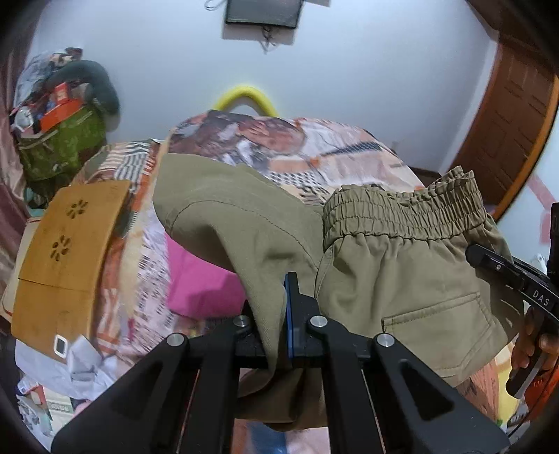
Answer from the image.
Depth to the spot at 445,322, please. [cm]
11.1 cm
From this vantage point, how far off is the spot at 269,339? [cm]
7.3 cm
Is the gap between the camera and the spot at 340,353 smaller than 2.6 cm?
no
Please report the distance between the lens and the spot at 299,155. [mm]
574 mm
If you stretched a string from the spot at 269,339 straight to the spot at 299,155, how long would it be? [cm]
55.7 cm
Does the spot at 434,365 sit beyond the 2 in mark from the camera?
yes
